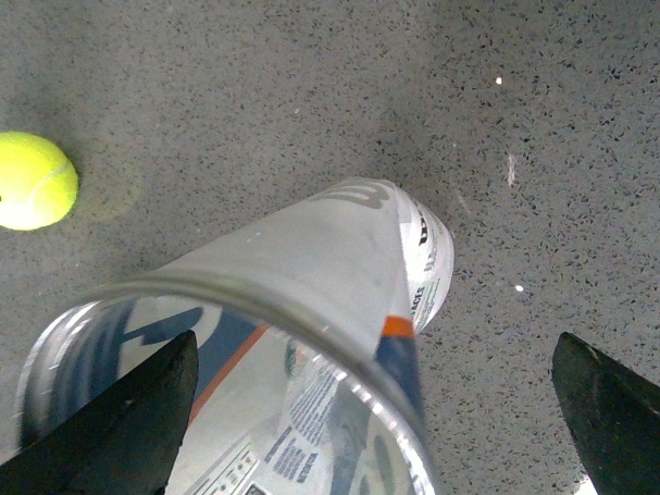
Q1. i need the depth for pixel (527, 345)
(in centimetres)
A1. 24.5

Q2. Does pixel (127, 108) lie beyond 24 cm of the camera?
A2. yep

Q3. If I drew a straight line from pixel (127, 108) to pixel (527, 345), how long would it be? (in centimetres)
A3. 31.6

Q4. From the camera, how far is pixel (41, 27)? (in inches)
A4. 13.4

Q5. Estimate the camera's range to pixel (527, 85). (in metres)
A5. 0.229

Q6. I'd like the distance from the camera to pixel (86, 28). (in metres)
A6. 0.325

